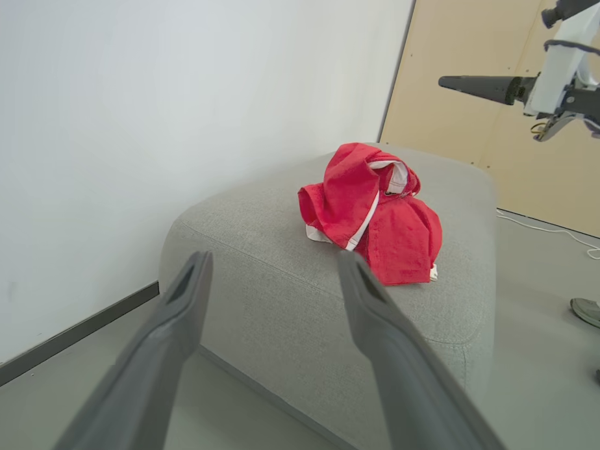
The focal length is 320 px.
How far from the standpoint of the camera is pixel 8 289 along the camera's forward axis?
0.53 m

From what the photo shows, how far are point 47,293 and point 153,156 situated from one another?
0.36 metres

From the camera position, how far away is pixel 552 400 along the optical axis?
2.446 ft

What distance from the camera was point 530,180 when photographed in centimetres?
188.8

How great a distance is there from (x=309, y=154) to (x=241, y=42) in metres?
0.59

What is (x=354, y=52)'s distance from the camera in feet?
4.42

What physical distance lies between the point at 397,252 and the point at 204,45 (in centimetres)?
63.7

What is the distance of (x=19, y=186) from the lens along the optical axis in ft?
1.66

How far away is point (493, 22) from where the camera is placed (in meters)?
1.64

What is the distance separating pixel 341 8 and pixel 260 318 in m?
1.15

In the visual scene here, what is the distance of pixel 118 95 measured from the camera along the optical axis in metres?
0.60

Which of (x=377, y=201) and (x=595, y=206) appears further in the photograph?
(x=595, y=206)

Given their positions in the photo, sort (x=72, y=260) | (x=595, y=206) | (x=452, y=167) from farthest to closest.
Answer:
(x=595, y=206)
(x=452, y=167)
(x=72, y=260)

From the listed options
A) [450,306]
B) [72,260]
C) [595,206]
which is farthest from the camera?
[595,206]

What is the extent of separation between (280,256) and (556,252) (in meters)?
1.68

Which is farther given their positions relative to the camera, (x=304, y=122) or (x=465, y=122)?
(x=465, y=122)

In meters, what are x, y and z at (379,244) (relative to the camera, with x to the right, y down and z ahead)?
(0.111, 0.028, 0.446)

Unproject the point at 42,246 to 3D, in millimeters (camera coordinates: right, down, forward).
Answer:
(-493, 40, 566)

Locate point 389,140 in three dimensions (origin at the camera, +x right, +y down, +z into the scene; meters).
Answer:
(0.573, -0.537, 2.073)

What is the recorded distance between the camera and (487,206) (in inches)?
34.19

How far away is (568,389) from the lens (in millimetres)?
787

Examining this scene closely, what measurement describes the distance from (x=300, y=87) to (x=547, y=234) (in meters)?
1.60

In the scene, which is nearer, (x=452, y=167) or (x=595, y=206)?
(x=452, y=167)
